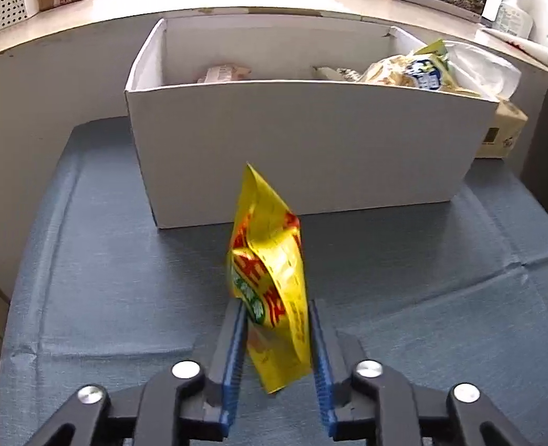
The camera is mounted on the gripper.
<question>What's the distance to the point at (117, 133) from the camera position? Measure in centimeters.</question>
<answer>34.5</answer>
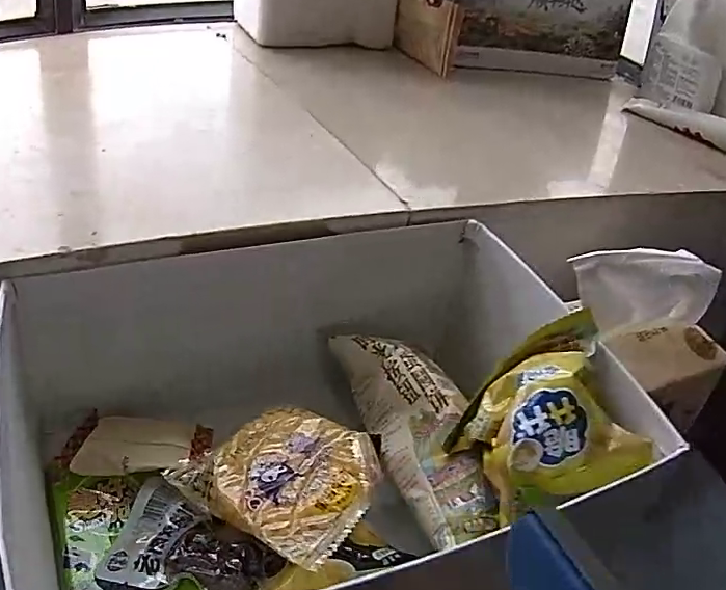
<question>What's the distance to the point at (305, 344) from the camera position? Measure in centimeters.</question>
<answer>39.6</answer>
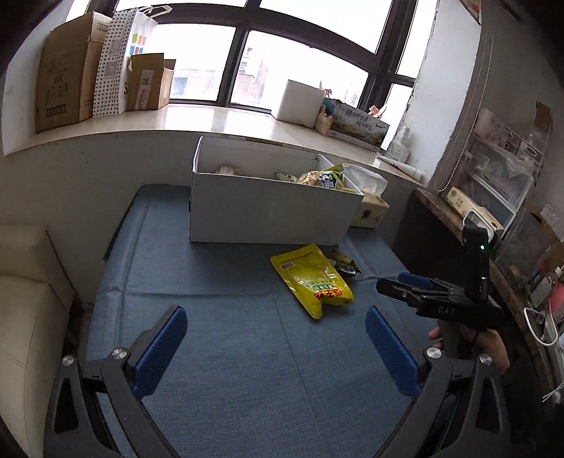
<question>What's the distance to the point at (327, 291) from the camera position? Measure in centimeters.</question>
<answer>29.9</answer>
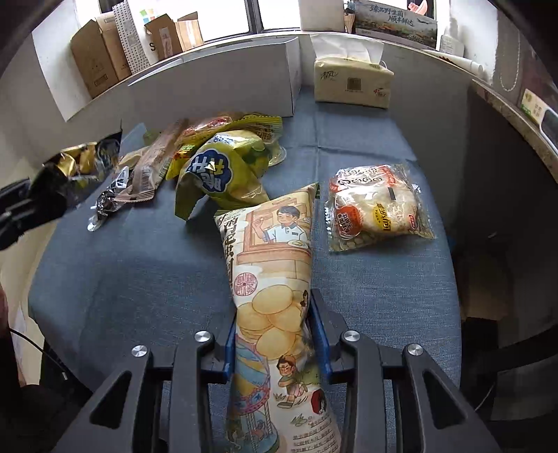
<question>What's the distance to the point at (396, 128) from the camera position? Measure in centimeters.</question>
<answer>25.4</answer>
